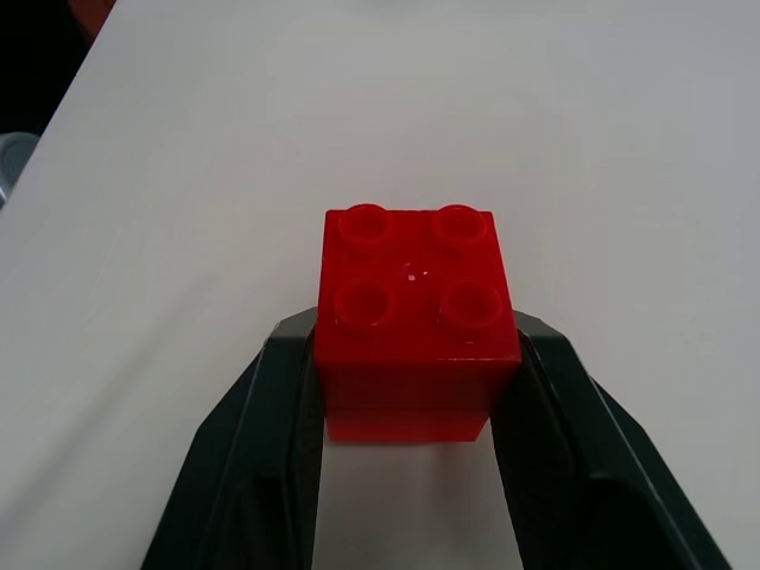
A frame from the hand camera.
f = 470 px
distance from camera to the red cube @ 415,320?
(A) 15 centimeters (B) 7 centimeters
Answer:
B
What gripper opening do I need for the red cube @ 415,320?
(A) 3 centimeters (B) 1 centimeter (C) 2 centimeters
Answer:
A
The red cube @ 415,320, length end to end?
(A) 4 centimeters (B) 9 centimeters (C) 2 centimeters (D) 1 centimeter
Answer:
A
